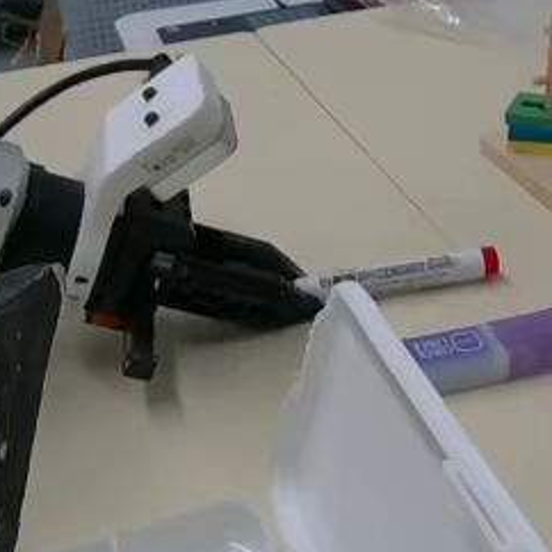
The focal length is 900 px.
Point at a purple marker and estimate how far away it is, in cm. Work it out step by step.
Pixel: (466, 359)
Edges: (490, 326), (502, 381)
Size in the image = sqrt((502 - 490)^2 + (381 - 326)^2) = 56 px
Physical size: about 2.3 cm
Distance from the camera = focal length * physical size / size in the image = 900 * 2.3 / 56 = 37.0 cm
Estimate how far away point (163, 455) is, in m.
0.342
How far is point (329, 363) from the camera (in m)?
0.278
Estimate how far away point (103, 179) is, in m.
0.345
